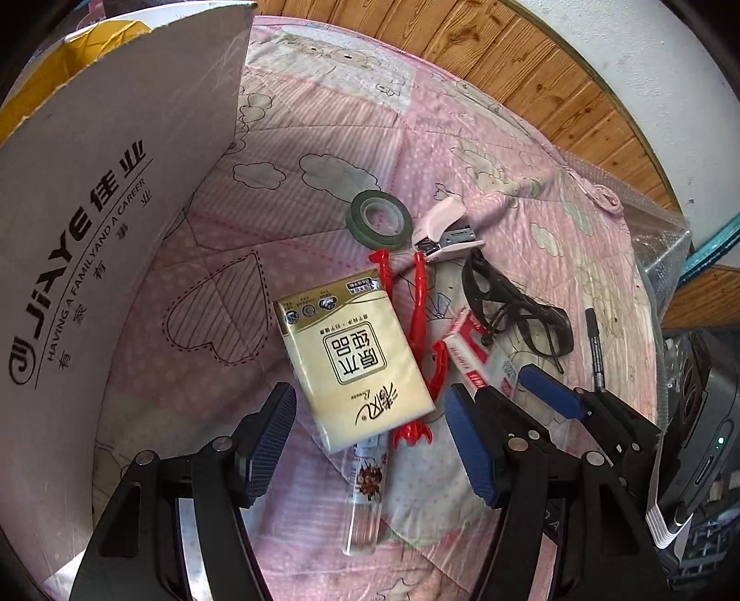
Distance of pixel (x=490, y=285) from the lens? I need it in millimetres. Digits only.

188

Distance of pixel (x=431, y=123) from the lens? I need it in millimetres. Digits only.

287

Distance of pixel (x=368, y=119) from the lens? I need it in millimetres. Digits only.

245

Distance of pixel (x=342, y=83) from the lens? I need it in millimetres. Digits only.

260

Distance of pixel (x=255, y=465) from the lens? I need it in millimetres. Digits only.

70

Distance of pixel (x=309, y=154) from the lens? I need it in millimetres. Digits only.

200

